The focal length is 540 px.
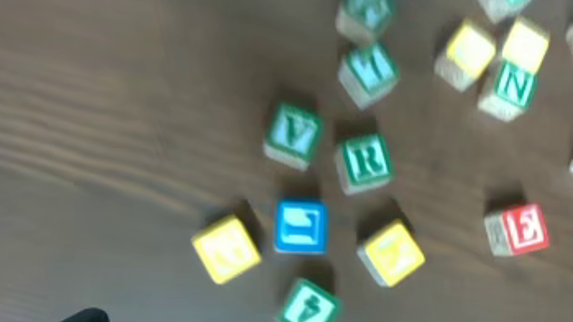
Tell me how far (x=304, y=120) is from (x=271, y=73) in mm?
57

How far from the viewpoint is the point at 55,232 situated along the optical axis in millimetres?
359

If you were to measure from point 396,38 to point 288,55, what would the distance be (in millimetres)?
85

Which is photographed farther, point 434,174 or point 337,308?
point 434,174

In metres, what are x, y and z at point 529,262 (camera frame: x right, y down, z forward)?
(0.178, 0.075, 0.371)

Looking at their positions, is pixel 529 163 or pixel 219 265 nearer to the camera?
pixel 219 265

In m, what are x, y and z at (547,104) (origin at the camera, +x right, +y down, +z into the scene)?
(0.207, -0.045, 0.398)

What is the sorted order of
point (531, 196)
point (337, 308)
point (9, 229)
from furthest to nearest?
point (531, 196)
point (9, 229)
point (337, 308)

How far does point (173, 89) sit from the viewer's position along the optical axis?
1.257 ft

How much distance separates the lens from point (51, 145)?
14.60 inches

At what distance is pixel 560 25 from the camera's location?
41.4 cm

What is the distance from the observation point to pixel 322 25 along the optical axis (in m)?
0.40

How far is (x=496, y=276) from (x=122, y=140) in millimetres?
276

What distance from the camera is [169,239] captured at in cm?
36.2

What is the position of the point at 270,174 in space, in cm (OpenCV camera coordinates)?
(-1.0, 0.9, 37.4)

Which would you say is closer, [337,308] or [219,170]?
[337,308]

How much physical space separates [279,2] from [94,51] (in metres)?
0.13

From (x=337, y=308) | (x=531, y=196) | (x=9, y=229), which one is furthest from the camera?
(x=531, y=196)

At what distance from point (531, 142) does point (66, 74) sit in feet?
1.11

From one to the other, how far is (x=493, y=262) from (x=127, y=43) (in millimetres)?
301

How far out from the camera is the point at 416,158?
38.3 cm

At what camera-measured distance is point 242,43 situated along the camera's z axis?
39.3 centimetres

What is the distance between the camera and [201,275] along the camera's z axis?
358mm
